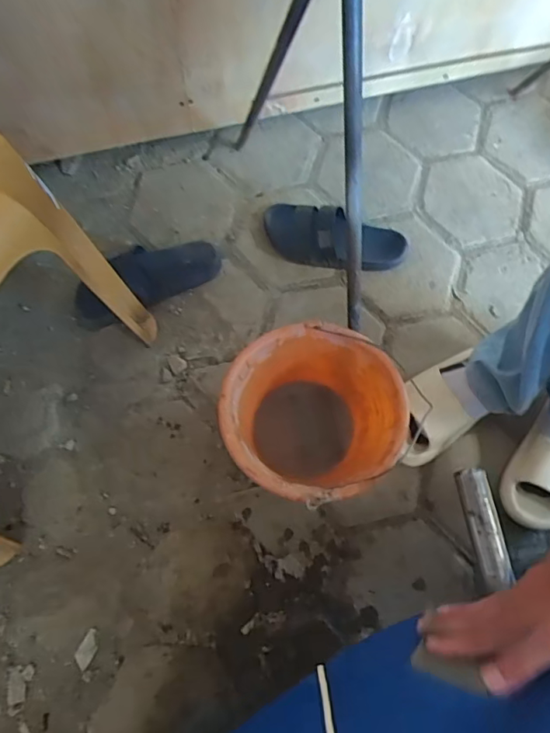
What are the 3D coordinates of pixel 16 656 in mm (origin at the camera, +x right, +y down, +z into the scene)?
(-352, 396, 715)

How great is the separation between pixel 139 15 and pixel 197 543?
0.76m

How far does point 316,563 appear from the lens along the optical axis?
2.543ft

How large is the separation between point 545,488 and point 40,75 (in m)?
0.98

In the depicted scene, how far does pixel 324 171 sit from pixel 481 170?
297mm

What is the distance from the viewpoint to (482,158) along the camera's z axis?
1.00m

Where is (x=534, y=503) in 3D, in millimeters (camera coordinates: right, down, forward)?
(386, 204, 780)

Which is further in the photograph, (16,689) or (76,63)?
(76,63)

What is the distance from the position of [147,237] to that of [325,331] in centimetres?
39.4

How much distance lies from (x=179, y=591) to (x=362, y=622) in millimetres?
267

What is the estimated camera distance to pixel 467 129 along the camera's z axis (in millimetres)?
1015

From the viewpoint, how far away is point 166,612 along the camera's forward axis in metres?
0.74

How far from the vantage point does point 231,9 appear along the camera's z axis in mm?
790

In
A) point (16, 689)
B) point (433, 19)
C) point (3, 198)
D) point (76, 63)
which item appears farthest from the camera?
point (433, 19)

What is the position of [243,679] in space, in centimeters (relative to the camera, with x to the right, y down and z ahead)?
(-4.3, 42.6, 71.4)

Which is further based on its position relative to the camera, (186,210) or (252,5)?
(186,210)

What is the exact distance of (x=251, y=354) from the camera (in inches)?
28.04

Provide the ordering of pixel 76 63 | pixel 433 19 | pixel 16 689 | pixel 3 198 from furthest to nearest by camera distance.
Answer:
pixel 433 19, pixel 76 63, pixel 16 689, pixel 3 198

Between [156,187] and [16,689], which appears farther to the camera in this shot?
[156,187]

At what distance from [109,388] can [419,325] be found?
529 mm

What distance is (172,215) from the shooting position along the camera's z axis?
3.081 feet

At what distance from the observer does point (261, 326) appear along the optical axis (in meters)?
0.89

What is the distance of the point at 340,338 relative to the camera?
724mm
